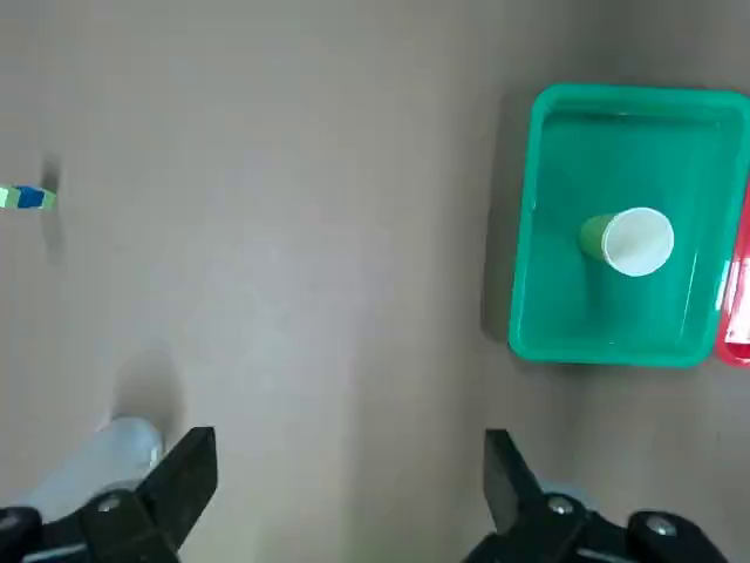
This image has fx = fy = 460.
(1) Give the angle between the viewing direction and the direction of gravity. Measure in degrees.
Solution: 10
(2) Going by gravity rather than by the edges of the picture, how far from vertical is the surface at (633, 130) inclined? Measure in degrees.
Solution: 88
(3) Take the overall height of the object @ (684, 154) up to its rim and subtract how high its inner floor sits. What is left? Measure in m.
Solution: 0.034
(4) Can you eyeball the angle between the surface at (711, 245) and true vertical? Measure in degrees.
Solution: 19
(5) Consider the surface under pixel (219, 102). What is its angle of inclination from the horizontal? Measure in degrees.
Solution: 0
